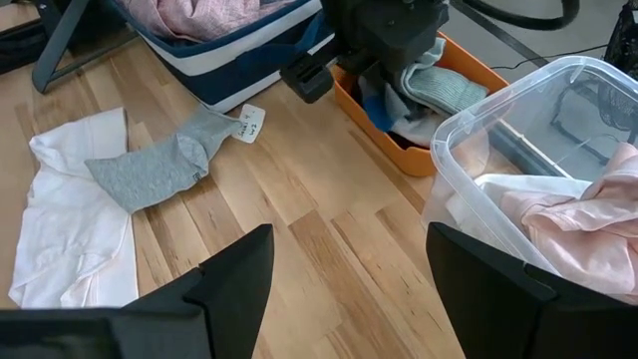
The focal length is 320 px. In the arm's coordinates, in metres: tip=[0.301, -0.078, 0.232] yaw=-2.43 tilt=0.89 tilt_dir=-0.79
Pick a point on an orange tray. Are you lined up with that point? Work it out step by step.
Orange tray: pixel (469, 69)
Spot straight below the gripper: (356, 324)
Offset right in the image ~ 0.147 m
Offset up in the image ~ 0.272 m
Image right, in the arm's axes = (cos(yaw), sin(yaw)) = (cos(-2.43), sin(-2.43)) = (-0.757, -0.653)
Image up, in the arm's axes = (-sin(yaw), cos(yaw)) = (0.653, -0.757)
Move = offset right * image right + offset up * image up = 0.147 * (-0.757, -0.653) + 0.272 * (0.653, -0.757) = (0.066, -0.302) m
Goal = tip + move = (0.301, -0.078) + (0.066, -0.302) = (0.367, -0.380) m
Distance to move = sqrt(0.066**2 + (-0.302)**2) = 0.309 m
Lined up (within 0.02 m)? 0.309 >= 0.02, so no
